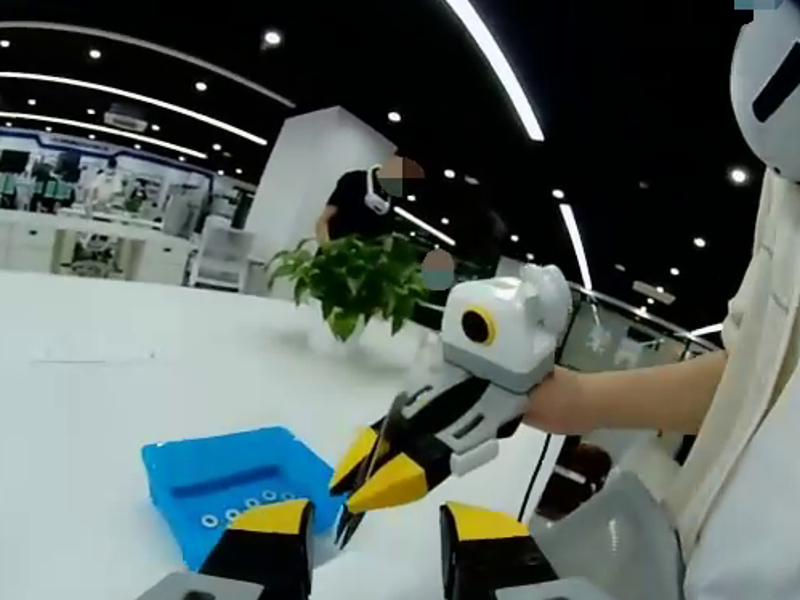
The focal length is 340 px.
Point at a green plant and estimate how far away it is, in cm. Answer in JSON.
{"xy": [364, 281], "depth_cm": 75.0}
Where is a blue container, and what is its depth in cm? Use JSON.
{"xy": [207, 478], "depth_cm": 28.8}
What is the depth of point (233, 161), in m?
4.830
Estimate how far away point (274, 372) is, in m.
0.627
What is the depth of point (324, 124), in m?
2.858
